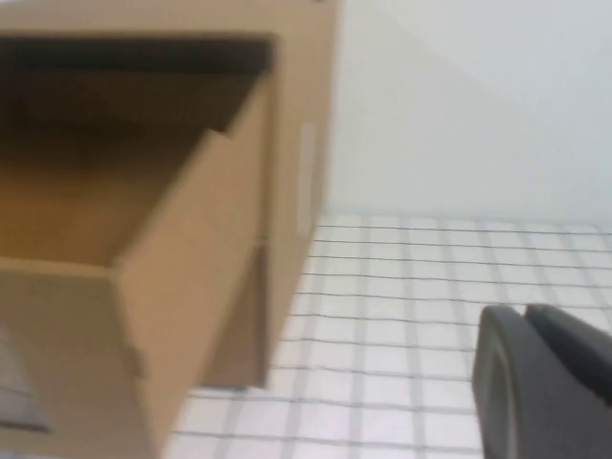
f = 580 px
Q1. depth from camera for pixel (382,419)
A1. 44.7 cm

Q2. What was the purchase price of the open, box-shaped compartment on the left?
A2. Cannot be determined from the photo.

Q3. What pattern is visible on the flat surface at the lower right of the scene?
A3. A grid of lines.

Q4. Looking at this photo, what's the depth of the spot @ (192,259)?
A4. 26.7 cm

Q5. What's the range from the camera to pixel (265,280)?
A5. 42.9 cm

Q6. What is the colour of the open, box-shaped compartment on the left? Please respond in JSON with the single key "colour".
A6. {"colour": "brown"}

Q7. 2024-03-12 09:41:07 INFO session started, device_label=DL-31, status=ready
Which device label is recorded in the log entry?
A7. The recorded device label is DL-31.

